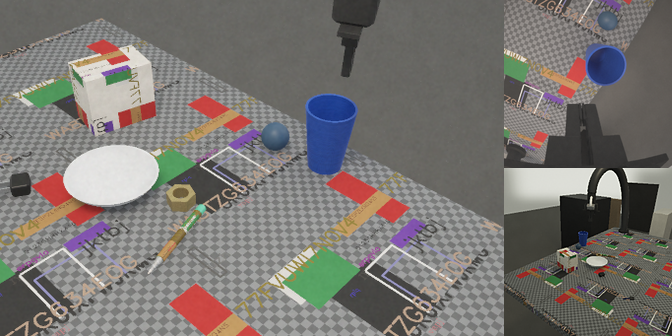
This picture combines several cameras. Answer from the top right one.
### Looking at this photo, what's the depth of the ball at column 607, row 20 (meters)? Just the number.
0.207

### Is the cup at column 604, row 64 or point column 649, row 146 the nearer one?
cup at column 604, row 64

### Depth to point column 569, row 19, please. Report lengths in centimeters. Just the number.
23.3

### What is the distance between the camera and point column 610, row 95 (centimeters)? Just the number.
123.1

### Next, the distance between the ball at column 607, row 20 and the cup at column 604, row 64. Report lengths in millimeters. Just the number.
91

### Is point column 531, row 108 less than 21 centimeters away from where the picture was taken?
No.

